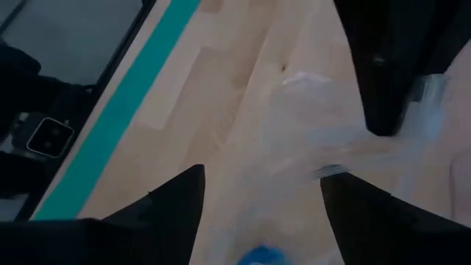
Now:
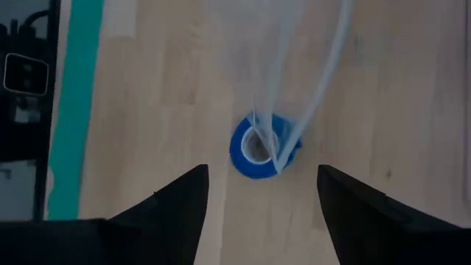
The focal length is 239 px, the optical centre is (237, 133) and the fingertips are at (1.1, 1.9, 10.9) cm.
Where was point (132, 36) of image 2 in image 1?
[160, 128]
